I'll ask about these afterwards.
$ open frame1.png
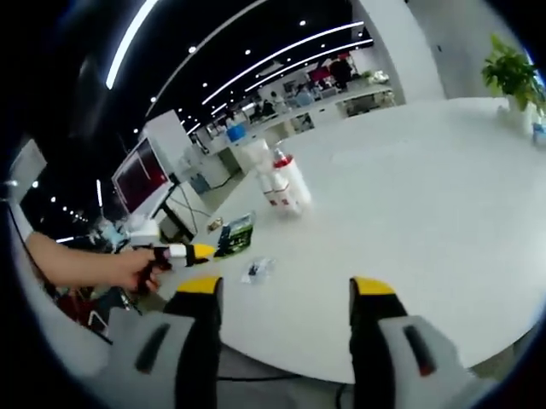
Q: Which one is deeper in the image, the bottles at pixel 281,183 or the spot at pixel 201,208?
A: the spot at pixel 201,208
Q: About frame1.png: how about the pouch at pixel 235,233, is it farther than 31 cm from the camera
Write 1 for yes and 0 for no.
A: 1
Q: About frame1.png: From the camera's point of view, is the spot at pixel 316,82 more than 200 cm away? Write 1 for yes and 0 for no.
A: 1
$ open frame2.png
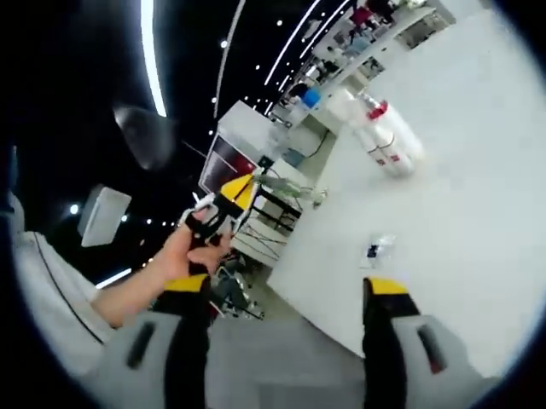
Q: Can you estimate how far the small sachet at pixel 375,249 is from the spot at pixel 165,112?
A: about 272.1 cm
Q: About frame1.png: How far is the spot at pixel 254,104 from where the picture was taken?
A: about 480.0 cm
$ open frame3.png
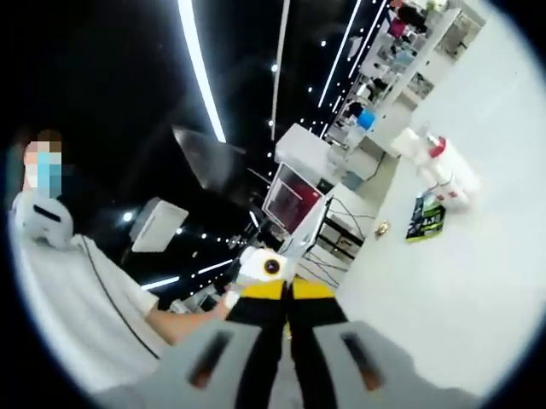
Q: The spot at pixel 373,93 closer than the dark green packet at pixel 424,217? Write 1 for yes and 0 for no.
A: 0
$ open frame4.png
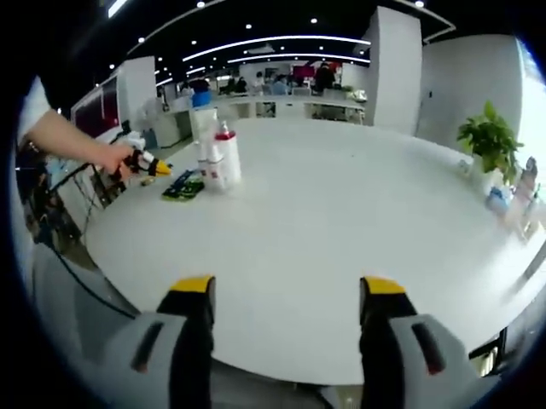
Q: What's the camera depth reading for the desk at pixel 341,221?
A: about 31.1 cm
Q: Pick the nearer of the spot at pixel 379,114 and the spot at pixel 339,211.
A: the spot at pixel 339,211
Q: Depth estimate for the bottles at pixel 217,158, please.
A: about 34.1 cm
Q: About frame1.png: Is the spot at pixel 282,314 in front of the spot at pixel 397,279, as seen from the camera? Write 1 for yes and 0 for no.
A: 0
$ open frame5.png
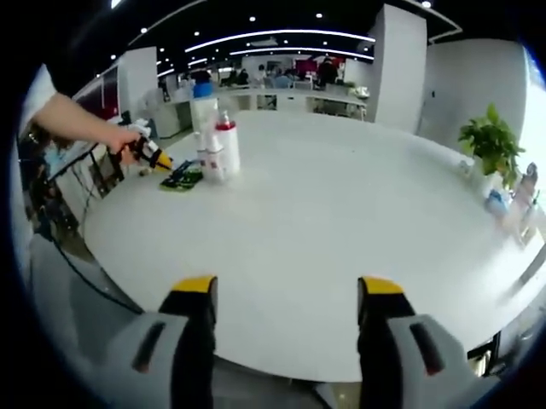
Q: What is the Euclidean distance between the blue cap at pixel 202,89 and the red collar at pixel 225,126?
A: about 293.7 cm
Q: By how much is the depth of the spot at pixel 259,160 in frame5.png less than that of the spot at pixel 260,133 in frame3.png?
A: 338.7 cm
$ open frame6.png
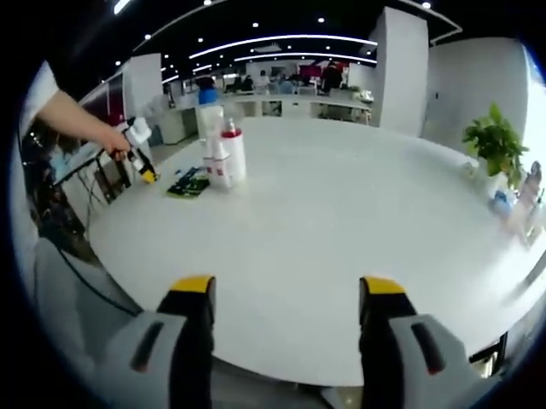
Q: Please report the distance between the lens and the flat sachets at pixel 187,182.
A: about 41.9 cm
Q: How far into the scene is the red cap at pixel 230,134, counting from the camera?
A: about 34.1 cm
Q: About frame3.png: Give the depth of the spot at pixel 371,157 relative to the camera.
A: about 345.0 cm
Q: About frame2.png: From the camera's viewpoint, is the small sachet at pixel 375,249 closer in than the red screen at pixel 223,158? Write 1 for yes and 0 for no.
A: 1
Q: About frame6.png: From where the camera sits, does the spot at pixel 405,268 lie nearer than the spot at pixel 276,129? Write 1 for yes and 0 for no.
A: 1
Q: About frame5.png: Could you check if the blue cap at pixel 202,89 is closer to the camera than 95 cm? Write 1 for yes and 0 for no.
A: 0
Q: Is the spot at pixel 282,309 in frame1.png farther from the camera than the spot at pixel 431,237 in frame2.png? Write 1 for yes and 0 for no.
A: 1
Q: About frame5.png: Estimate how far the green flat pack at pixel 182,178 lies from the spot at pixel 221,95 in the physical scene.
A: about 280.2 cm
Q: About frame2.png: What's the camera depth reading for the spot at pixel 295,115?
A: about 322.7 cm
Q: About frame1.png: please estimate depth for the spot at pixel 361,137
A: about 63.2 cm
